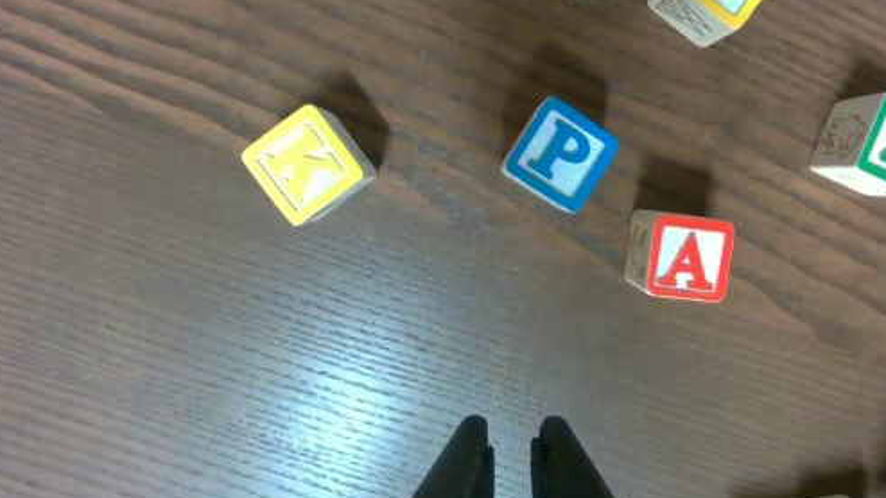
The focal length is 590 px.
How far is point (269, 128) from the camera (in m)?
0.219
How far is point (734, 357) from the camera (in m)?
0.243
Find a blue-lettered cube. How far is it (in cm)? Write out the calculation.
Position in the image: (562, 154)
Opposite edges: (522, 131), (600, 179)
Apparent span = √((600 − 522)² + (179 − 131)²) = 92 px
True span ≈ 3.1 cm
Depth = focal length × true span ÷ apparent span = 590 × 3.1 ÷ 92 = 19.9 cm
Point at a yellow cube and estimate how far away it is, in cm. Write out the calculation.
Position in the image: (307, 163)
Opposite edges: (267, 195), (348, 134)
Apparent span = √((348 − 267)² + (195 − 134)²) = 101 px
True span ≈ 3.3 cm
Depth = focal length × true span ÷ apparent span = 590 × 3.3 ÷ 101 = 19.3 cm
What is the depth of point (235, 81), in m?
0.217
